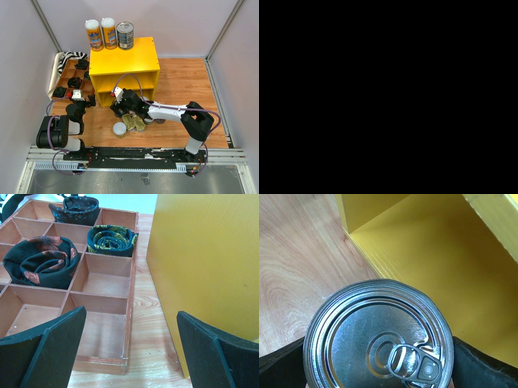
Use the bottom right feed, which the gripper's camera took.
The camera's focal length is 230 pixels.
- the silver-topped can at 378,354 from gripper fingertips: 33 mm
